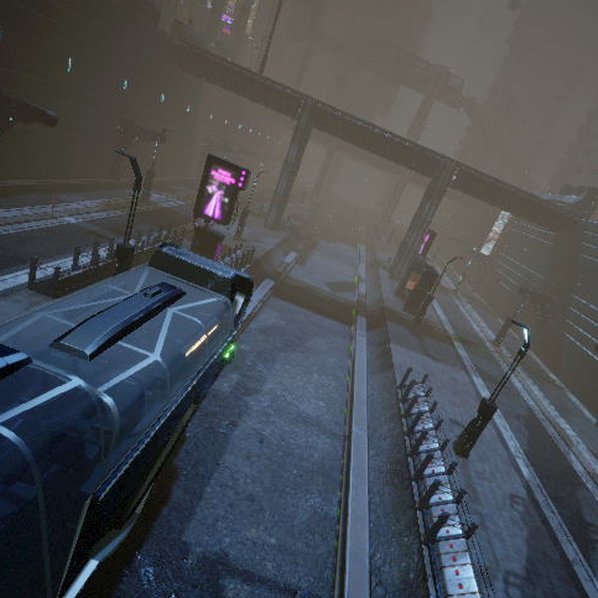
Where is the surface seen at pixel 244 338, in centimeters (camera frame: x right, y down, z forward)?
(-263, 202, 1990)

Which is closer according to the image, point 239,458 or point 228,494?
point 228,494

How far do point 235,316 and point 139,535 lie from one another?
568 cm

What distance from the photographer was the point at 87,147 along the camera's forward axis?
31249 millimetres

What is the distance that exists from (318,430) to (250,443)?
9.98 feet

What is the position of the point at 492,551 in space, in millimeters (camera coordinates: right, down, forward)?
(5657, 7397, 10705)

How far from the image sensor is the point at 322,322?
25.5 meters

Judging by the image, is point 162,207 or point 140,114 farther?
point 140,114

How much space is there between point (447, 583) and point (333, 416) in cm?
792

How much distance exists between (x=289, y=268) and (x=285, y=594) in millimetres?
26120

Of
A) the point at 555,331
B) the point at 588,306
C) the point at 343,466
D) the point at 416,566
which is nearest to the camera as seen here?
the point at 416,566

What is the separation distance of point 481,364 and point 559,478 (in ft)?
34.4

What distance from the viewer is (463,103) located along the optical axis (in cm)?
7510

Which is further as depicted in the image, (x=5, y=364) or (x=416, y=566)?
(x=416, y=566)

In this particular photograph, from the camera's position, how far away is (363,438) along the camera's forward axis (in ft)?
46.9

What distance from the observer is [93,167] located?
3298 centimetres

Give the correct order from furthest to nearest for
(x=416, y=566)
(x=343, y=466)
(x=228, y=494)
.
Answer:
(x=343, y=466) > (x=228, y=494) > (x=416, y=566)

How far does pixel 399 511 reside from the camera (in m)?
11.7

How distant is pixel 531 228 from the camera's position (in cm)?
4304

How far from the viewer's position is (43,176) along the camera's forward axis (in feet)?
93.4

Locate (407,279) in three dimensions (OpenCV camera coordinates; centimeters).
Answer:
(936, -163, 3319)

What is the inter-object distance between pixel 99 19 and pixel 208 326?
2854cm

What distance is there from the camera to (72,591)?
5405 mm
